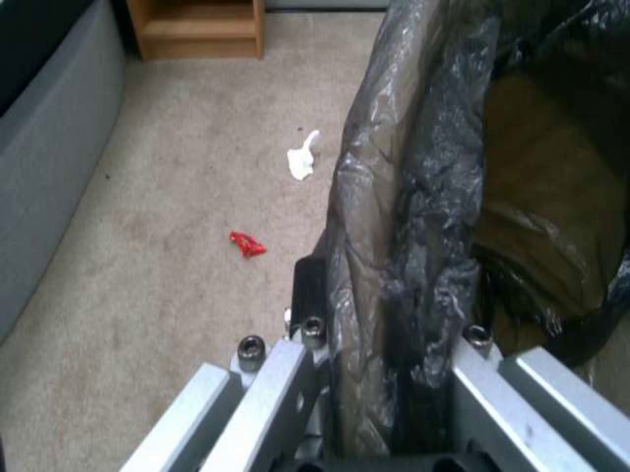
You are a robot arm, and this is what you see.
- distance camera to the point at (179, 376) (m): 0.563
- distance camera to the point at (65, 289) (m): 0.646
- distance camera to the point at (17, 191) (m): 0.567
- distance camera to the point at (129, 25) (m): 1.130
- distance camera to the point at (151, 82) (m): 1.029
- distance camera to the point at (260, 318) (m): 0.623
